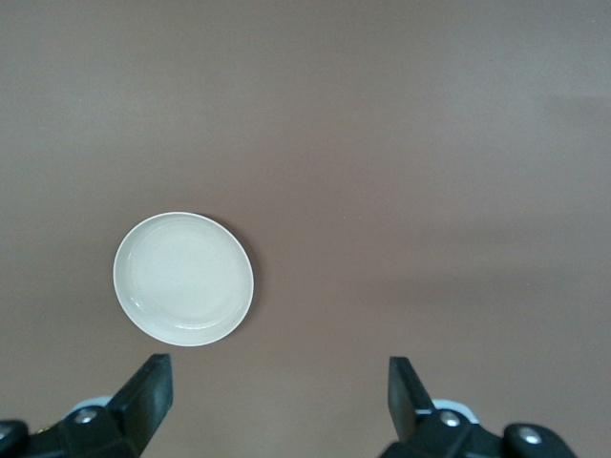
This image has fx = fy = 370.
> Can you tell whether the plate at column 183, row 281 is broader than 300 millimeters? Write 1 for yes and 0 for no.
0
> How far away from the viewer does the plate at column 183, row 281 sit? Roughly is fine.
54 centimeters
